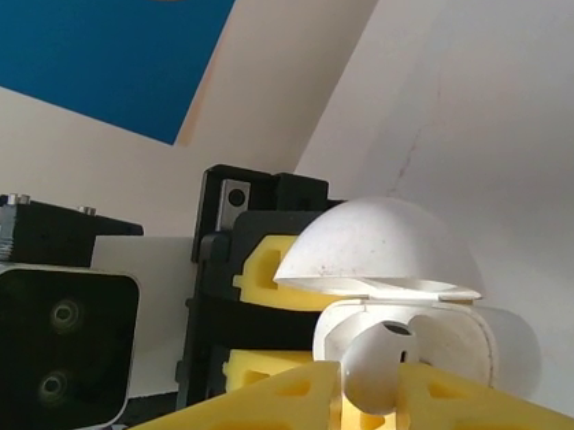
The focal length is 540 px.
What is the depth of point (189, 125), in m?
0.640
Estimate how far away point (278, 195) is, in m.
0.189
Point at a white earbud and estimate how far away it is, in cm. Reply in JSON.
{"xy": [371, 360], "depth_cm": 9.0}
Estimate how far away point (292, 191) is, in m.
0.191
